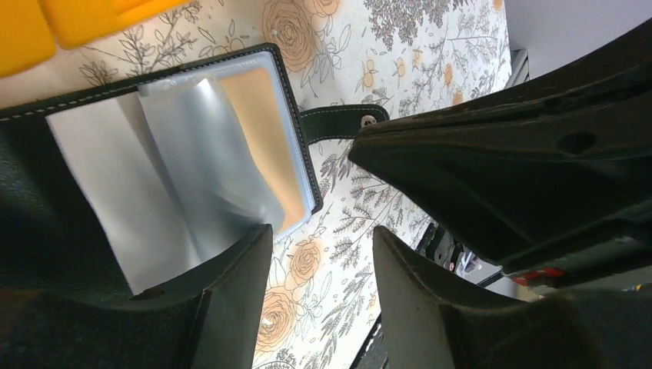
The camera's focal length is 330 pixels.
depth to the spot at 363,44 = 0.239 m
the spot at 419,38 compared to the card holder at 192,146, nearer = the card holder at 192,146
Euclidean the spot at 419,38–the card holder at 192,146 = 0.246 m
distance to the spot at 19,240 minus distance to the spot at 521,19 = -0.395 m
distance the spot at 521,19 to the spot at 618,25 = 0.121 m
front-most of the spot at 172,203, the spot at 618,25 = the spot at 172,203
